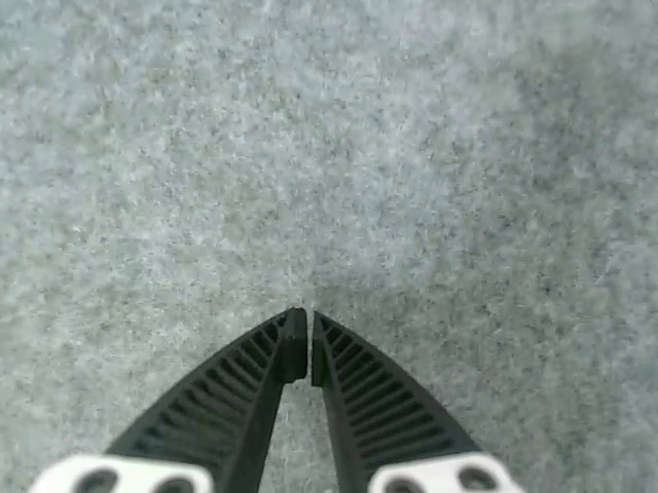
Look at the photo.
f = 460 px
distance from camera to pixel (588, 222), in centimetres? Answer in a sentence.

The distance between the lens and pixel (588, 222) is 14.1 cm.

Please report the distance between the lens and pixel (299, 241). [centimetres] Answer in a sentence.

Measured from the camera, pixel (299, 241) is 13.9 cm away.

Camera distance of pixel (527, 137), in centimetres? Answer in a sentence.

Relative to the camera, pixel (527, 137) sits at a depth of 14.3 cm.

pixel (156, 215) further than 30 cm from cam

no

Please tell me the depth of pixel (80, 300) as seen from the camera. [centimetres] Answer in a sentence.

Along the camera's viewing axis, pixel (80, 300) is 13.7 cm out.

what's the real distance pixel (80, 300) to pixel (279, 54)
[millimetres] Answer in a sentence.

The distance of pixel (80, 300) from pixel (279, 54) is about 95 mm.

